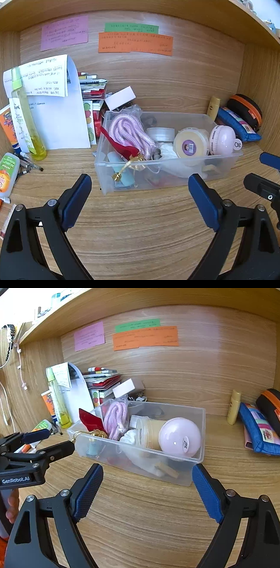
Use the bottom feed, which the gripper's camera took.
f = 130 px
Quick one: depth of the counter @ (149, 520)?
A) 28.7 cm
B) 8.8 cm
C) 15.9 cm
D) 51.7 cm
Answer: C
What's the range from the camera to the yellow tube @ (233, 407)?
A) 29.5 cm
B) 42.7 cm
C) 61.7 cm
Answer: A
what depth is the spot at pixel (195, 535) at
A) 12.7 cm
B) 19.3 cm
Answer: A
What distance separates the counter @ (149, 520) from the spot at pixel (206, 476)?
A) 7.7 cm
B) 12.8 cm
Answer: B
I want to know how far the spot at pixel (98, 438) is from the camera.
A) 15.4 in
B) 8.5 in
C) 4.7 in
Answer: B
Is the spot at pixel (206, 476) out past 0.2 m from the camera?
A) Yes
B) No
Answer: B
